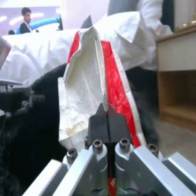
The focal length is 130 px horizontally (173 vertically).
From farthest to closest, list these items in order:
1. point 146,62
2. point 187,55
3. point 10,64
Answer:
point 146,62
point 187,55
point 10,64

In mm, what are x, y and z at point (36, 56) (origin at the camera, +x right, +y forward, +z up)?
(-301, 641, 151)

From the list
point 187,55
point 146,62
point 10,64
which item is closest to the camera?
point 10,64

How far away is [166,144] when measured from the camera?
28.85 inches

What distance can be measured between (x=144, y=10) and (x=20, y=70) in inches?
37.79

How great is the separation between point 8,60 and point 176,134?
938 mm

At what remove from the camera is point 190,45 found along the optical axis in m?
0.71

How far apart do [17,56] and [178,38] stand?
0.85m

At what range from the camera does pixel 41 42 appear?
26.12 inches

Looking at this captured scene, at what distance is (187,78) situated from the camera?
1035 mm

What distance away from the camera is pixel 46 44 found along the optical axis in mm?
671

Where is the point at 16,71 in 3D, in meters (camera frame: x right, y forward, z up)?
(-0.377, 0.608, 0.091)

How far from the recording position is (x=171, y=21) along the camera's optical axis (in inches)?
43.22

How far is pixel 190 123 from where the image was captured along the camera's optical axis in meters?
0.80

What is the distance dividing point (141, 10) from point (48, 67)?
0.84 meters

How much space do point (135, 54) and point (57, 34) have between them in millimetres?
471

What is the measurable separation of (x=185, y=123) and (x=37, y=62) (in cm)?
88.4

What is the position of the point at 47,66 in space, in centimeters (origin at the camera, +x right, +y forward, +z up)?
(-25.0, 65.8, 11.8)

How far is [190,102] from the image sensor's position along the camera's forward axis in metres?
0.97

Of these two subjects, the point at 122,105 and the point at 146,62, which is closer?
the point at 122,105

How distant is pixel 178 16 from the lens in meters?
1.07

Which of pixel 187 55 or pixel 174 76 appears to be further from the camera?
pixel 174 76
